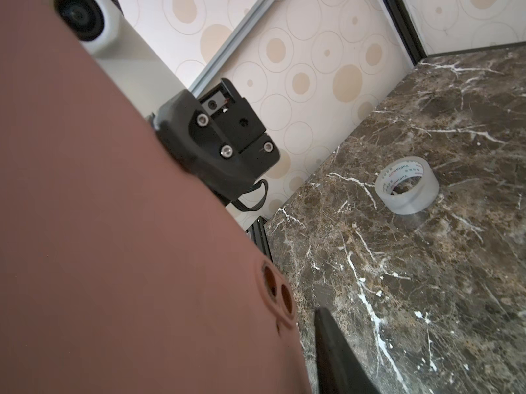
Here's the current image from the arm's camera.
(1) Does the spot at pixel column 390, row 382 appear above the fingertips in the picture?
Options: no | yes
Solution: no
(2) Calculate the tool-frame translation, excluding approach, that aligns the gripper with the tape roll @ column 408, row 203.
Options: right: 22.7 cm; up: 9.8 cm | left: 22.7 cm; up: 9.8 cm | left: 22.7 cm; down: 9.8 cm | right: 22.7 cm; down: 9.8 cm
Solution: right: 22.7 cm; down: 9.8 cm
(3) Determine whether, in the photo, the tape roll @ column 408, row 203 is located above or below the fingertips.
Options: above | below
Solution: above
